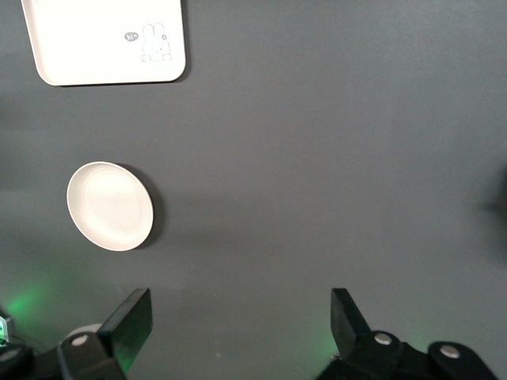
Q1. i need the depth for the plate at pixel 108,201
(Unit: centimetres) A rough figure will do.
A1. The camera is 66 centimetres from the plate at pixel 108,201.

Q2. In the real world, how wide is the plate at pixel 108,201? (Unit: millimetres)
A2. Around 197 millimetres across.

